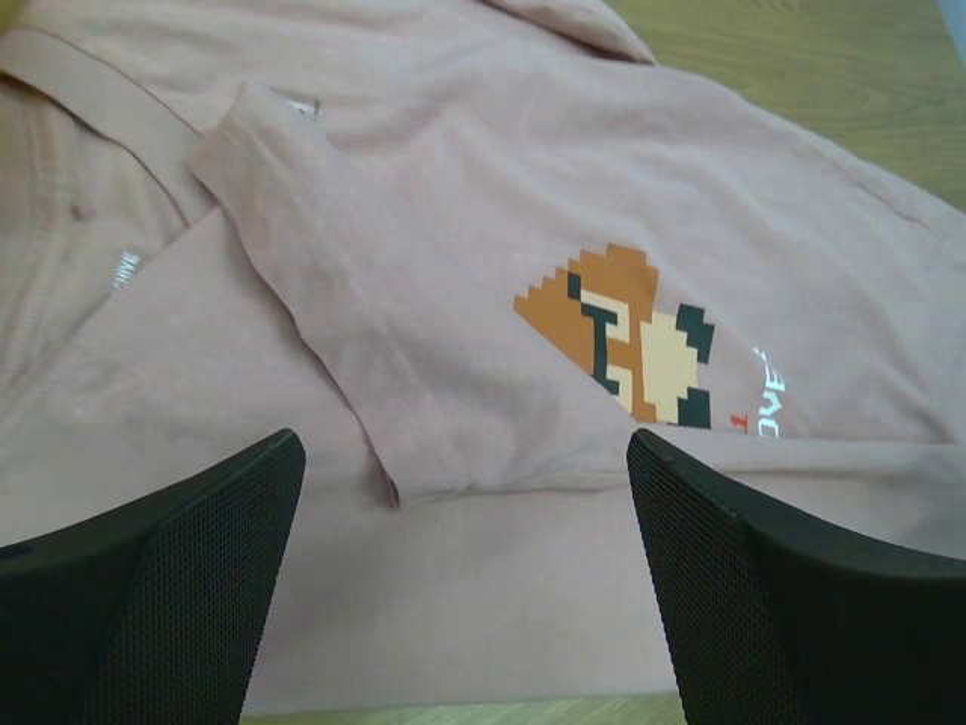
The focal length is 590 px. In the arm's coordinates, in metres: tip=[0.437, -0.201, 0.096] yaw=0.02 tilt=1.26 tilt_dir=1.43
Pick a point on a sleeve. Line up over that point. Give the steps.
Sleeve: at (468, 404)
Where the gripper would land: (380, 485)
Offset right in the image ~ 0.033 m
Offset up in the image ~ 0.033 m
Image right, in the arm's axes = (cos(yaw), sin(yaw)) = (cos(0.02), sin(0.02)) = (1.000, 0.020)
Image up, in the arm's axes = (-sin(yaw), cos(yaw)) = (-0.020, 1.000)
Move = offset right * image right + offset up * image up = 0.033 * (1.000, 0.020) + 0.033 * (-0.020, 1.000) = (0.032, 0.034) m
Target = tip + move = (0.437, -0.201) + (0.032, 0.034) = (0.469, -0.167) m
Length of the move = sqrt(0.032**2 + 0.034**2) = 0.047 m
Lined up before the move (within 0.02 m)? 0.047 >= 0.02, so no
